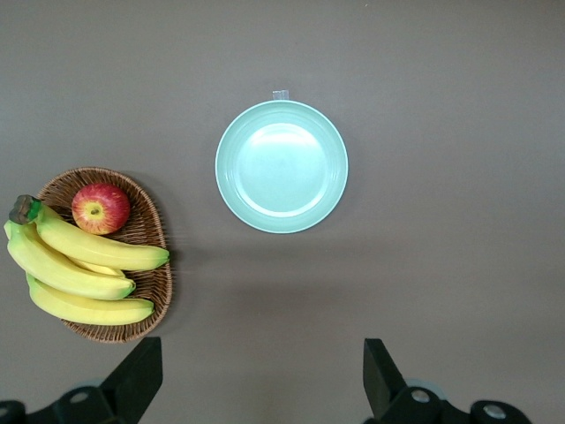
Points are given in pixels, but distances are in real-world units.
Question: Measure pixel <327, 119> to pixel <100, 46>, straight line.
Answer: Straight line: 36.1 cm.

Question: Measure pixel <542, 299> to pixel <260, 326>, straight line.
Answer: Straight line: 46.3 cm.

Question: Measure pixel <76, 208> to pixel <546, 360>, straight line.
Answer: Straight line: 77.6 cm.

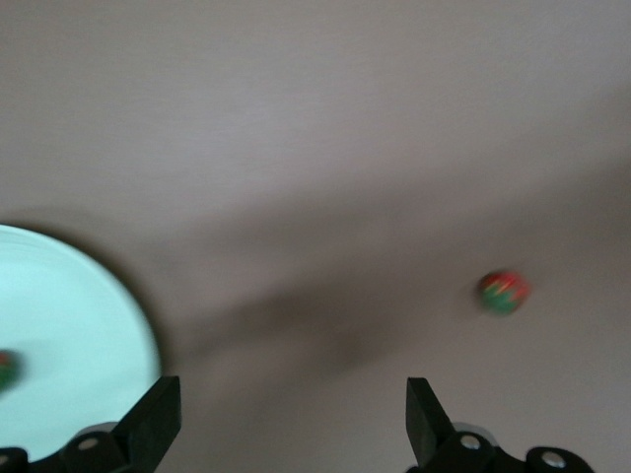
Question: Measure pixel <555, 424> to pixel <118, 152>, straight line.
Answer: Straight line: 40.9 cm.

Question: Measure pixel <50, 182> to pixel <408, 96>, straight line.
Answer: Straight line: 24.9 cm.

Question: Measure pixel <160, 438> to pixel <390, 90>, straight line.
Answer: Straight line: 24.4 cm.

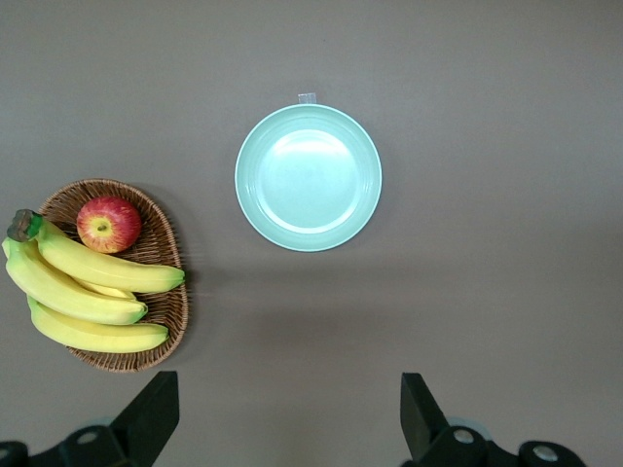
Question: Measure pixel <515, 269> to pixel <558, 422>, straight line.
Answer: Straight line: 25.5 cm.

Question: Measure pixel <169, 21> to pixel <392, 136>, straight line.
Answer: Straight line: 33.9 cm.

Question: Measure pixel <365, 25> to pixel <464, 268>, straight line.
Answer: Straight line: 36.3 cm.

